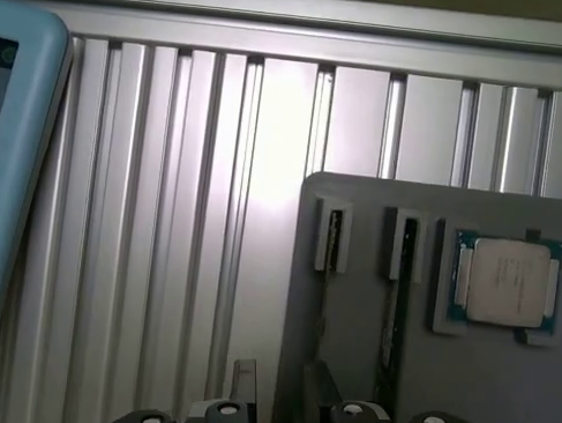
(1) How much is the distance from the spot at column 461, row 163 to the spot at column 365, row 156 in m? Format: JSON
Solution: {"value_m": 0.052}
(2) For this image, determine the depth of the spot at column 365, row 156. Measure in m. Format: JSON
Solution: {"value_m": 0.249}
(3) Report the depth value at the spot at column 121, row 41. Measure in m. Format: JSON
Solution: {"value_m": 0.246}
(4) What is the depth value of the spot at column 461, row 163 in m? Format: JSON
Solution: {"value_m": 0.252}
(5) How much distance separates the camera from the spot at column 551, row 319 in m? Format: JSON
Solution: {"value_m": 0.237}
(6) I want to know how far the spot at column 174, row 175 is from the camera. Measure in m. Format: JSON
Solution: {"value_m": 0.248}
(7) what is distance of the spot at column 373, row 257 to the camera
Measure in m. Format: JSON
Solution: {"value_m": 0.245}
